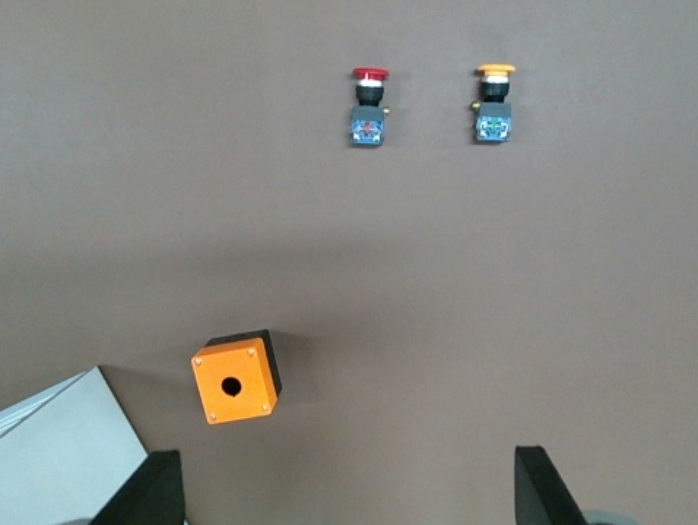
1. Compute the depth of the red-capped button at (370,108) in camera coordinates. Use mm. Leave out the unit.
577
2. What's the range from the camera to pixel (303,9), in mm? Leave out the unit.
589
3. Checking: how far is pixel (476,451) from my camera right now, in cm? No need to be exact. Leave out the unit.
67
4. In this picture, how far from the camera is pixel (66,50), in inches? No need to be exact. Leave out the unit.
24
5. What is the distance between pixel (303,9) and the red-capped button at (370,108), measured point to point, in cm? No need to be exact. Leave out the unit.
13
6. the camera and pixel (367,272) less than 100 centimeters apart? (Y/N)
Y
